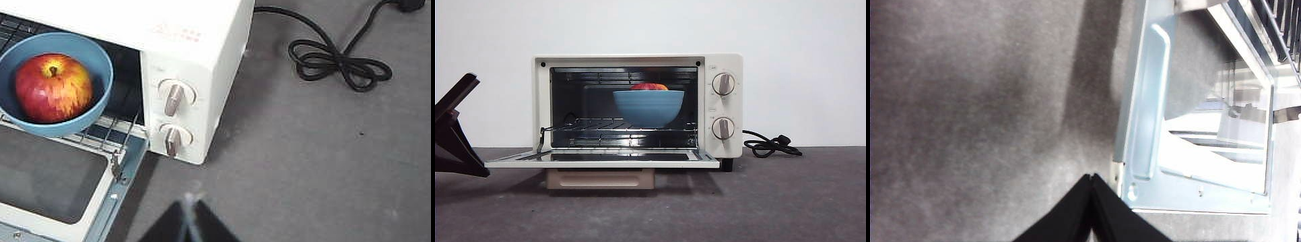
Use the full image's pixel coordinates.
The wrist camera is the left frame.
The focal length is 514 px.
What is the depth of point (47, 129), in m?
0.486
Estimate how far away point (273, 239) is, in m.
0.571
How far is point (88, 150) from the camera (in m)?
0.582
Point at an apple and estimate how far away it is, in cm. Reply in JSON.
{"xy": [53, 86], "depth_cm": 49.5}
